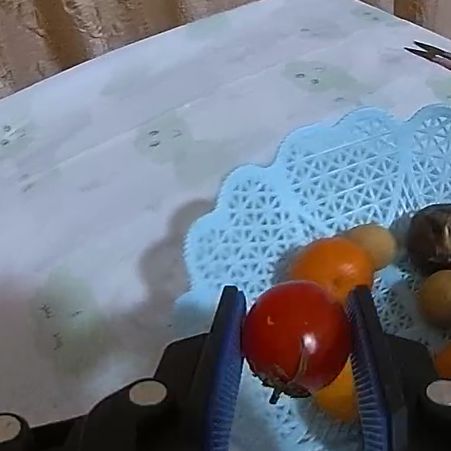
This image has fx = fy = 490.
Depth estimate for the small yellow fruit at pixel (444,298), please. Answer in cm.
20.8 cm, roughly.

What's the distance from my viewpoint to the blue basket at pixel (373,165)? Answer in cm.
The depth is 26.8 cm.

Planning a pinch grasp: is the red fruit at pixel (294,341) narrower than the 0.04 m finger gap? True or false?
True

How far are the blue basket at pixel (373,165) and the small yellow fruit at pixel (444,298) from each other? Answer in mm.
Somewhere around 89 mm.

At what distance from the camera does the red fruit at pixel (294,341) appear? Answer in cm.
Around 10.1 cm.

